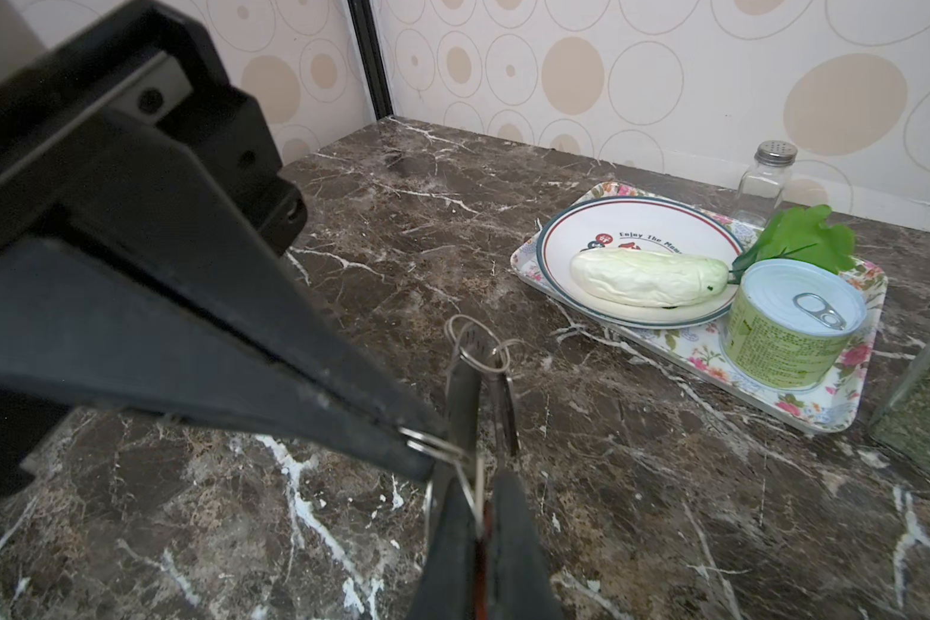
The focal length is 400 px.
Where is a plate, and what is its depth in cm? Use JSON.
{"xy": [634, 222], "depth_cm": 45.9}
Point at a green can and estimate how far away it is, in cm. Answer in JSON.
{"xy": [796, 314], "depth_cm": 27.8}
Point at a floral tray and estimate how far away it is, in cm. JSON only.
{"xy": [820, 409], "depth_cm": 29.1}
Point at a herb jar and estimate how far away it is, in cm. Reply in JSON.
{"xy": [923, 421], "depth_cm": 24.4}
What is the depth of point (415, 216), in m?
0.54
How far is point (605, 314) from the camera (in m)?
0.34
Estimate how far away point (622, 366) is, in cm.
33.4
